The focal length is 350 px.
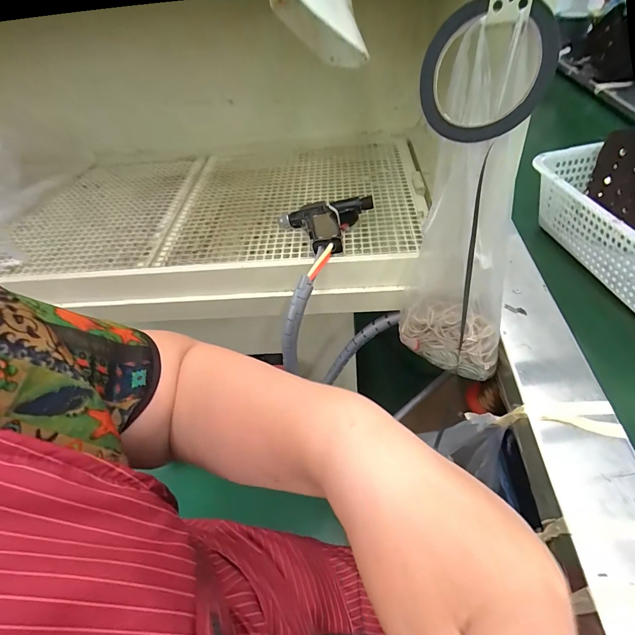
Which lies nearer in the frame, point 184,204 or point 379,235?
point 379,235

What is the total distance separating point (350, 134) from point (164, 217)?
595 millimetres

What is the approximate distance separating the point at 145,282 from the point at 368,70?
0.609m

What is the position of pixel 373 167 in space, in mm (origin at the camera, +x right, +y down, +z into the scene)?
(109, -288, 687)

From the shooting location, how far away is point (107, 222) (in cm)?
65.6

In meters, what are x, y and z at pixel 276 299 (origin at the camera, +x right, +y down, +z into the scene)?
(-0.056, -0.024, 0.493)

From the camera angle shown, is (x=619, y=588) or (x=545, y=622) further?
(x=619, y=588)

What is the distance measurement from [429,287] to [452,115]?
7.54 inches

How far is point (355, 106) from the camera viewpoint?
2.728 feet

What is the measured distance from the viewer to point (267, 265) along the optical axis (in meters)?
0.472

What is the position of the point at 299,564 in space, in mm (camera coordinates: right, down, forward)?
(-19, 279, 395)

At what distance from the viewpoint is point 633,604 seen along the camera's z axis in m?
0.255

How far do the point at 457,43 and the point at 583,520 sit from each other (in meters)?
0.440

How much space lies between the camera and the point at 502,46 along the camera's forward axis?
1.007ft

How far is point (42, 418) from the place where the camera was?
0.546ft

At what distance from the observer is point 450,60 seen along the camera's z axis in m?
0.334

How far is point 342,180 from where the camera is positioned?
2.315 ft

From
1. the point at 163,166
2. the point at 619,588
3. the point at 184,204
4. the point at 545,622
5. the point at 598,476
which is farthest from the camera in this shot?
the point at 163,166

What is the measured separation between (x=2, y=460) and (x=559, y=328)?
517 millimetres

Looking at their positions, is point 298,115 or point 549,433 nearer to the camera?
point 549,433

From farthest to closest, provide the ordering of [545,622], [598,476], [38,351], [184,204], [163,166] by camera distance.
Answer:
[163,166] > [184,204] > [598,476] > [38,351] > [545,622]

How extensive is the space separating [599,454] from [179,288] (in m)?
0.512

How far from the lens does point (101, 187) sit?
0.725 meters
